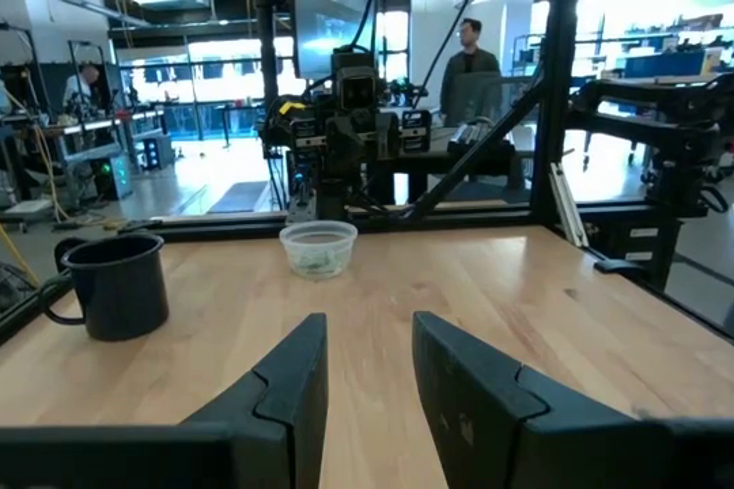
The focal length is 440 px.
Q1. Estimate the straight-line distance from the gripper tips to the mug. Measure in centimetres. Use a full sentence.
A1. The distance separating the mug from the fingertips is 40.0 cm.

